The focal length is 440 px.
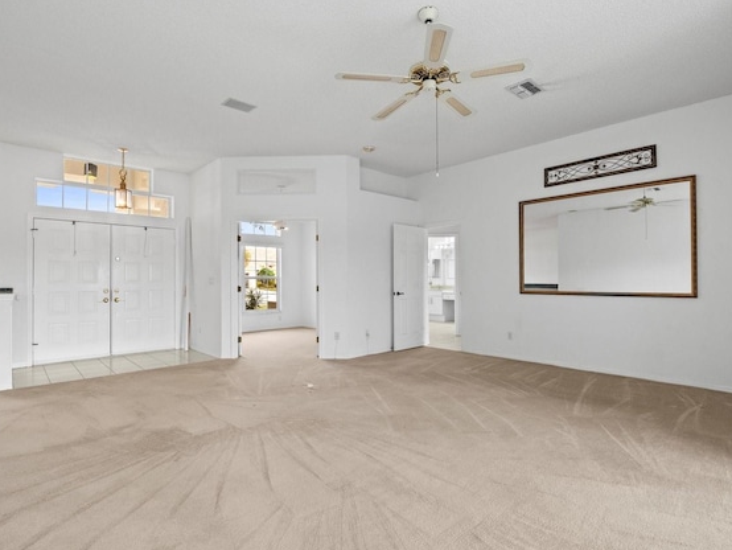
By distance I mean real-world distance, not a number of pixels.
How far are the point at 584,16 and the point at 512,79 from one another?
0.97 m

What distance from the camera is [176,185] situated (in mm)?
7318

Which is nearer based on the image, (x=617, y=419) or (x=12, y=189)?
(x=617, y=419)

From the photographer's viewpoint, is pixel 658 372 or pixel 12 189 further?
pixel 12 189

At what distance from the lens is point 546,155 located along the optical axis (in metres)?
5.86

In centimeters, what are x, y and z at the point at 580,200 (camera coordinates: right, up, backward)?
(274, 95, -557)

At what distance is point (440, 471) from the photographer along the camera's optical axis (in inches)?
105

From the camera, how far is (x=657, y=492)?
2.40m

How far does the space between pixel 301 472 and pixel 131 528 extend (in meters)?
0.92

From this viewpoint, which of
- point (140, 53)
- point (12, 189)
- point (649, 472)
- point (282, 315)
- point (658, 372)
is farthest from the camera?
point (282, 315)

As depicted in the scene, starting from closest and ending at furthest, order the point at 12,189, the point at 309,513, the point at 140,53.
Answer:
the point at 309,513 < the point at 140,53 < the point at 12,189

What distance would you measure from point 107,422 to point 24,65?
3.07m

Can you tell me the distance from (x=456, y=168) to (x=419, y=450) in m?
5.09

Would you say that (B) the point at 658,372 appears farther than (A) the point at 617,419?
Yes

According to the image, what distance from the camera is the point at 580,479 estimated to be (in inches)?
101

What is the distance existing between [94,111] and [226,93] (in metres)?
1.62

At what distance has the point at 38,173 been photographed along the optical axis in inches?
238

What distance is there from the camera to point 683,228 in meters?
4.74

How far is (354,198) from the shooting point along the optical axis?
651 centimetres

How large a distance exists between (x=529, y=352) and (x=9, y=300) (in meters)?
6.22

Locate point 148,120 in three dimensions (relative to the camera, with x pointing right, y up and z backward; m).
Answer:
(-2.48, 1.76, -4.98)

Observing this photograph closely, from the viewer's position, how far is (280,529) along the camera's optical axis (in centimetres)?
207

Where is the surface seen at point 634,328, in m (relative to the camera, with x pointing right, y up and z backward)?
(3.11, -0.62, -5.08)
